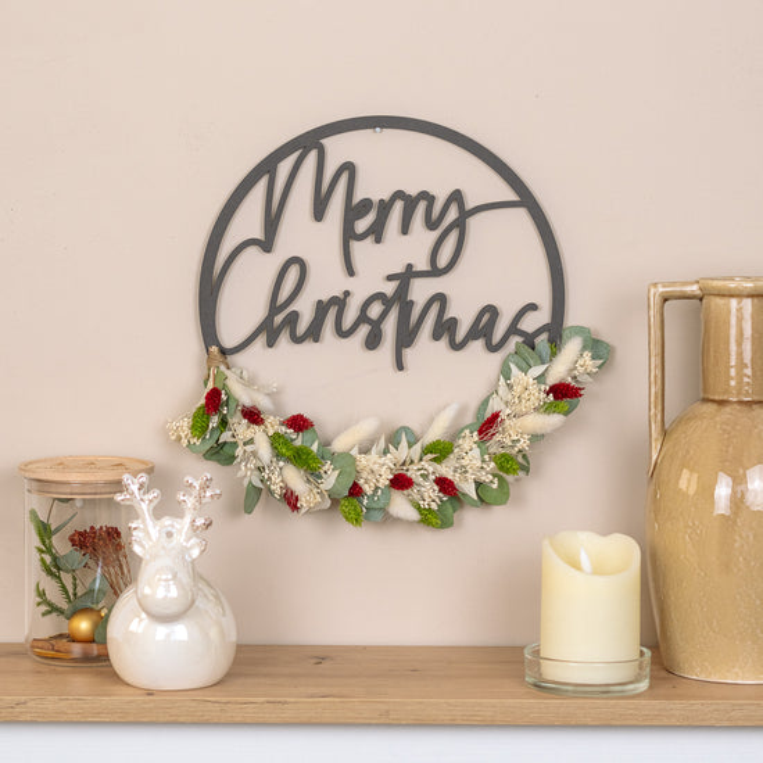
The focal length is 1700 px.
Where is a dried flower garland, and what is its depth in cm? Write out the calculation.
Pixel: (405, 455)
Opposite edges: (181, 443), (576, 405)
Span in pixels = √((576 − 181)² + (443 − 405)²) = 397 px
Actual span ≈ 32.0 cm
Depth = focal length × actual span / span in pixels = 1700 × 32.0 / 397 = 137.0 cm
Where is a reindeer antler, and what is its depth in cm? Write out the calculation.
Pixel: (140, 500)
Opposite edges: (128, 475), (156, 536)
Span in pixels = √((156 − 128)² + (536 − 475)²) = 67 px
Actual span ≈ 5.0 cm
Depth = focal length × actual span / span in pixels = 1700 × 5.0 / 67 = 126.9 cm
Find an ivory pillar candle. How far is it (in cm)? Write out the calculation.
Pixel: (590, 605)
Opposite edges: (590, 683), (591, 533)
Span in pixels = √((591 − 590)² + (683 − 533)²) = 150 px
Actual span ≈ 11.2 cm
Depth = focal length × actual span / span in pixels = 1700 × 11.2 / 150 = 126.9 cm
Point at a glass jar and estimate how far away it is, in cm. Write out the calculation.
Pixel: (74, 554)
Opposite edges: (65, 662), (85, 457)
Span in pixels = √((85 − 65)² + (662 − 457)²) = 206 px
Actual span ≈ 16.4 cm
Depth = focal length × actual span / span in pixels = 1700 × 16.4 / 206 = 135.3 cm
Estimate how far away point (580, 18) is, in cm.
138.8
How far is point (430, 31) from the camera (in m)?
1.391
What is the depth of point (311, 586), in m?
1.405
